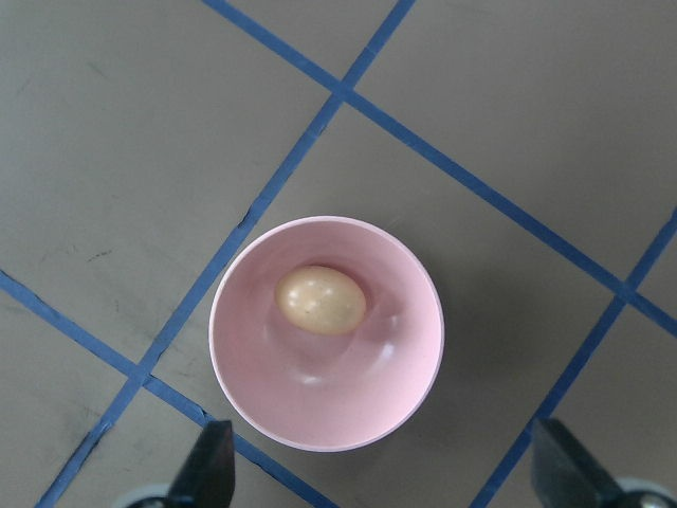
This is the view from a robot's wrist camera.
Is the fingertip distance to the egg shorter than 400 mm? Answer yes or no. Yes.
